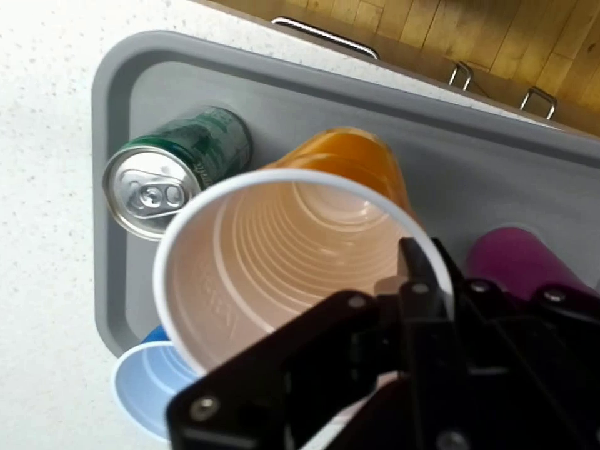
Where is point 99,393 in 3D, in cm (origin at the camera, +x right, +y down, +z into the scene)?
(-20.3, 17.2, 48.8)

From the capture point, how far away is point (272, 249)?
8.40 inches

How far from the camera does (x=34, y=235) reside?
0.410 meters

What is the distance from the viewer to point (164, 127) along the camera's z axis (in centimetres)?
26.9

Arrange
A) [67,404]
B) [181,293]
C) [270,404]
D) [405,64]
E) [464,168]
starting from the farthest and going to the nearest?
[405,64], [67,404], [464,168], [181,293], [270,404]

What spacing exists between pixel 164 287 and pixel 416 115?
0.208 m

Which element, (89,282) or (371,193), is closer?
(371,193)

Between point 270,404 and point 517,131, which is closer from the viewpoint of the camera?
point 270,404

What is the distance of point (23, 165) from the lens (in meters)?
0.380

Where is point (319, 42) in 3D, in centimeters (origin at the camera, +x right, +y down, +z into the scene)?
(1.3, -12.2, 30.4)

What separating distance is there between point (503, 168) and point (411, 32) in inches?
34.66

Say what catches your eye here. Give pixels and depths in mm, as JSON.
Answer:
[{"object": "gray tray", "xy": [497, 181], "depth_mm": 318}]

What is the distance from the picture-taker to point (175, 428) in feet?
0.278

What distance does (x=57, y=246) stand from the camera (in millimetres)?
411

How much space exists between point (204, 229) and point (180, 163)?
0.077 m

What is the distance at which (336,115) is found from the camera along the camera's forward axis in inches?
12.51

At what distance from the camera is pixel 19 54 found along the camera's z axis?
0.340 metres

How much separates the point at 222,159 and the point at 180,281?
12.2 cm
